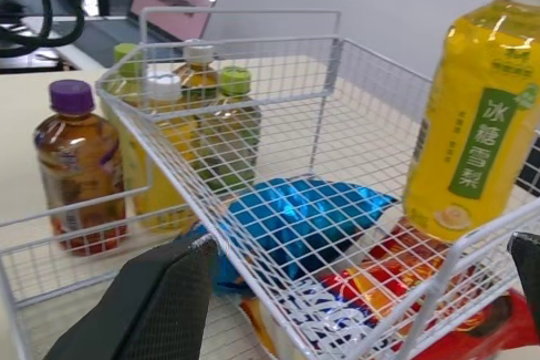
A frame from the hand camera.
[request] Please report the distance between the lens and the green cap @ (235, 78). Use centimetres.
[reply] 39.1 cm
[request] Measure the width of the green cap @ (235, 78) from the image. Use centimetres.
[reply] 2.8 cm
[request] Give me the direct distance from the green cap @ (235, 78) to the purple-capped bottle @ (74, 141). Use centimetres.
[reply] 14.2 cm
